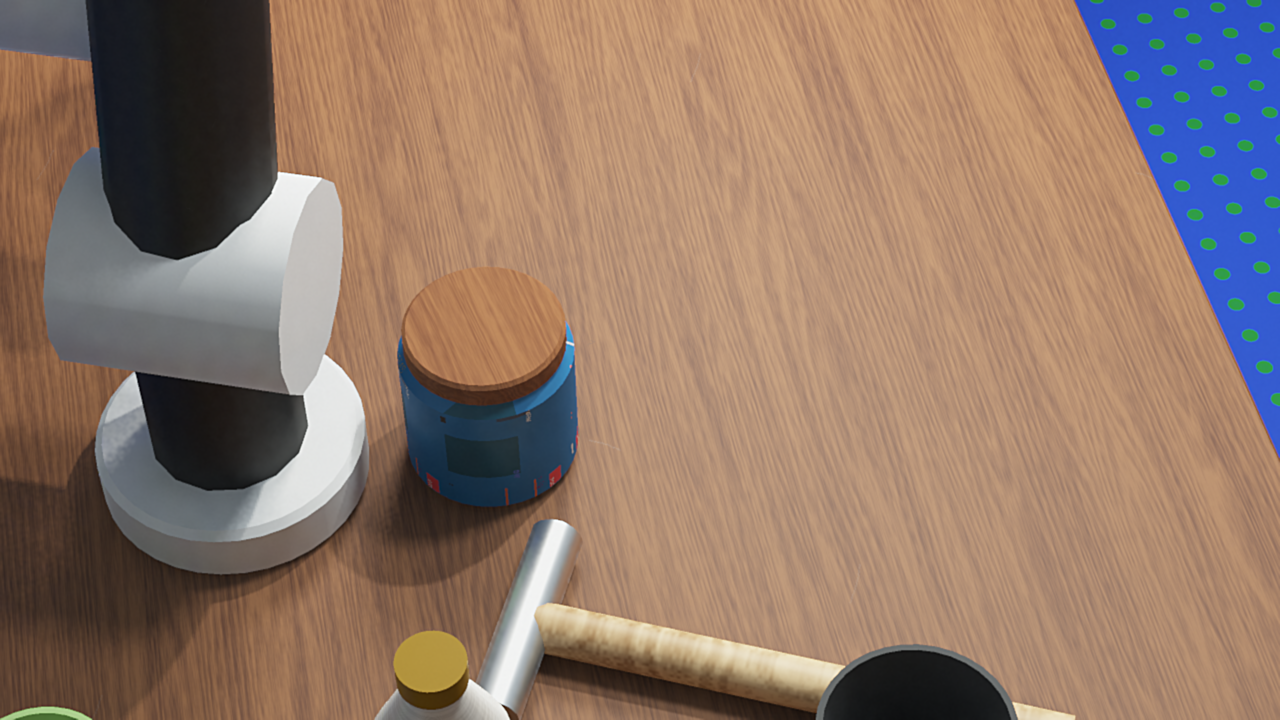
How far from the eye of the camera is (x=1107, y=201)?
1552mm

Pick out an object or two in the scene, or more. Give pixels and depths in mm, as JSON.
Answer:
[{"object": "jar", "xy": [488, 386], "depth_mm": 1346}]

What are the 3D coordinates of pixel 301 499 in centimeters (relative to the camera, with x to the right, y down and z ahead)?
(-16.9, 7.0, 137.9)

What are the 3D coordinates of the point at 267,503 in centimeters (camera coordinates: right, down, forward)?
(-18.6, 7.2, 137.7)

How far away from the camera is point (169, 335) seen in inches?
50.26

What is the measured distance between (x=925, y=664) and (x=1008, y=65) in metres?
0.51

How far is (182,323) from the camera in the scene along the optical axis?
1.27 meters

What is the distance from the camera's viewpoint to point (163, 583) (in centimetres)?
139.0

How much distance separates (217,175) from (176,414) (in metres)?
0.15

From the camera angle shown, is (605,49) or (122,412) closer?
(122,412)

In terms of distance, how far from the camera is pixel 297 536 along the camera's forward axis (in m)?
1.38

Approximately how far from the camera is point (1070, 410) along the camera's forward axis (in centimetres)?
145.4

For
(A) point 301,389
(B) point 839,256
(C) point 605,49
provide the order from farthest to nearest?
(C) point 605,49
(B) point 839,256
(A) point 301,389

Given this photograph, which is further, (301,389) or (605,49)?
(605,49)

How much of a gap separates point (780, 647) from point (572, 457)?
15.4 cm

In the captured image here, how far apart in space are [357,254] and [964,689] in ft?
1.55

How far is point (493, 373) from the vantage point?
1.35 metres

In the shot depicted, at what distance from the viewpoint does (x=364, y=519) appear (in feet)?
4.64
